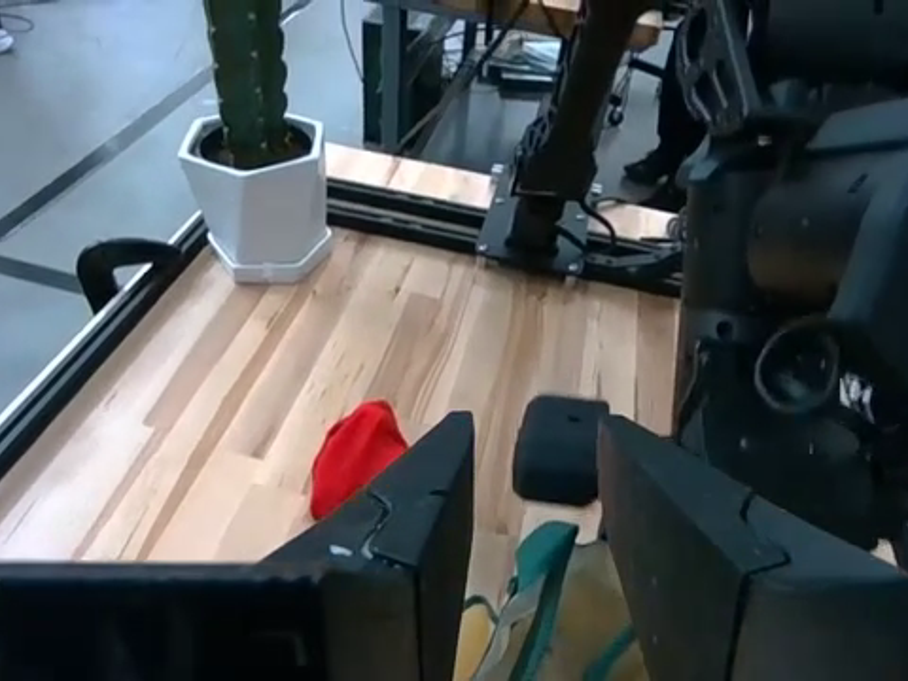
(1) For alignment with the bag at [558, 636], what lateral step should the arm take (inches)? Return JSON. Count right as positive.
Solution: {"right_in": 1.2}
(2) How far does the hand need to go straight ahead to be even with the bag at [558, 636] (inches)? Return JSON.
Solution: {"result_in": 5.9}
